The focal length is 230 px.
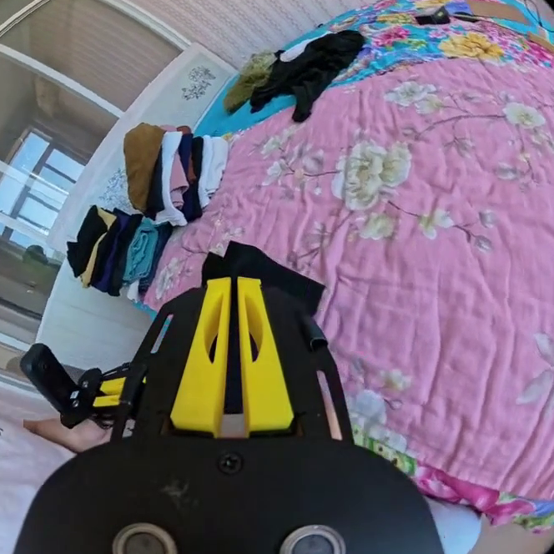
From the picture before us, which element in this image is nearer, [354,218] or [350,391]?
[350,391]

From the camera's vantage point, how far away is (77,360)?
1135 millimetres

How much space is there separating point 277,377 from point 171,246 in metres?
0.893

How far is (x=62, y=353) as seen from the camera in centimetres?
105.6

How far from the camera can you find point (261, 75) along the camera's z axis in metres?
1.013

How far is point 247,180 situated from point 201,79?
4.761ft

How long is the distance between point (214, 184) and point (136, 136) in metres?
0.338

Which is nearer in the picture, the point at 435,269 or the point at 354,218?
the point at 435,269

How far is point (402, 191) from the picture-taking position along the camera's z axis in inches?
15.06

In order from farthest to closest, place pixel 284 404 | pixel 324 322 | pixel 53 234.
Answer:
pixel 53 234 > pixel 324 322 > pixel 284 404

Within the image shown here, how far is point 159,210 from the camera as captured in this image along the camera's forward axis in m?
0.750

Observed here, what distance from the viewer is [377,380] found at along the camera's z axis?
0.298 metres

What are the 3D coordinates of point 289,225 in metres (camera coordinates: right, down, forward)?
(0.031, -0.115, 0.529)

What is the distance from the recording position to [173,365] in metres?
0.068

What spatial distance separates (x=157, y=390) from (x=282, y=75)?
1.208 m

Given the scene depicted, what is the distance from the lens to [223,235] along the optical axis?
0.655 meters

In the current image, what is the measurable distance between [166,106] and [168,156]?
1.026 meters

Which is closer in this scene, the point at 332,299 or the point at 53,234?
the point at 332,299

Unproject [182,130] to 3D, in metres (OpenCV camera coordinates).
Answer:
(-0.335, -0.562, 0.739)

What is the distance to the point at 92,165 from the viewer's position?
1003 mm

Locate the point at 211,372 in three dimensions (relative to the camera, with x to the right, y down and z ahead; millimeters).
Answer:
(-20, 30, 68)

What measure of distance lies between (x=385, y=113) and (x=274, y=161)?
0.344m

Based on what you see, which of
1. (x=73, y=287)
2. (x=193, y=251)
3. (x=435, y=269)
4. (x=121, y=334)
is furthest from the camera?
(x=121, y=334)
